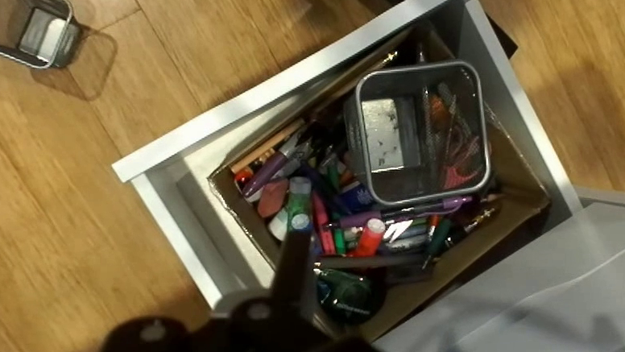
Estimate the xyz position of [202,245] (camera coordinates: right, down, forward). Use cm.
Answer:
(-9.6, 6.2, 53.2)

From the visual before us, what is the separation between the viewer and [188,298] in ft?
3.083

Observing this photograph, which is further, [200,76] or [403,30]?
[200,76]

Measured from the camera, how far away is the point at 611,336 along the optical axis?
0.299m

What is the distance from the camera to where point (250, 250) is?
602mm

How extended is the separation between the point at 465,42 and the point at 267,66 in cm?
45.7

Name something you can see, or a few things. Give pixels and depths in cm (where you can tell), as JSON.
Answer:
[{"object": "similar wire-mesh cup", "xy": [25, 26]}, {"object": "cardboard box", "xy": [515, 175], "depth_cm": 53.4}]

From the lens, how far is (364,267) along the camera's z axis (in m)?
0.535

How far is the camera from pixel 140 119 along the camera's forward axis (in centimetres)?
91.7

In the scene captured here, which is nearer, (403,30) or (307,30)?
(403,30)

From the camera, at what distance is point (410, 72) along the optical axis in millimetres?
436

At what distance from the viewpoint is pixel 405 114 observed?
1.753 feet

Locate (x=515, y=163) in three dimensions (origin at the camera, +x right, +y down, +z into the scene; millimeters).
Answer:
(185, -11, 526)

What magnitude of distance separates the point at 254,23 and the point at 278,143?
44.6 centimetres

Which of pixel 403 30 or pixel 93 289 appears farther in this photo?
pixel 93 289

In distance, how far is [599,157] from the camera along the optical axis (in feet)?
3.232

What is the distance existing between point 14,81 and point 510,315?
0.791m

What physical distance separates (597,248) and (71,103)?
764mm
